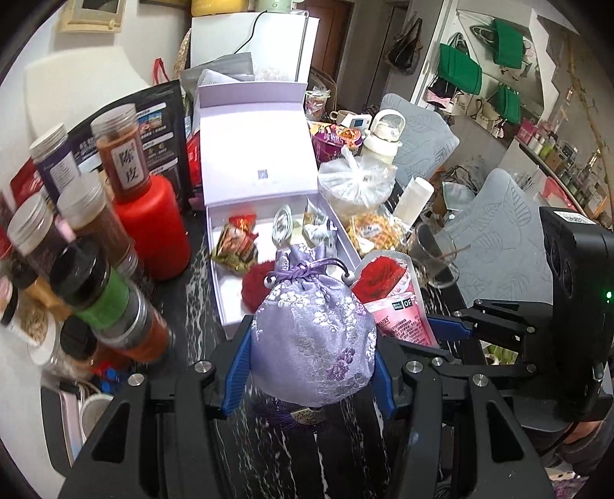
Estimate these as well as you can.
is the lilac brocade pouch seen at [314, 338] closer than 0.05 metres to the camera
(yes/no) no
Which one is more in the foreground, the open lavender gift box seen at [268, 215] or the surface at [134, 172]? surface at [134, 172]
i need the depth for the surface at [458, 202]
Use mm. 1505
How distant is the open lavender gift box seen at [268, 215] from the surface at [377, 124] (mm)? 383
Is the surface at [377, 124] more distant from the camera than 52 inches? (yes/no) no
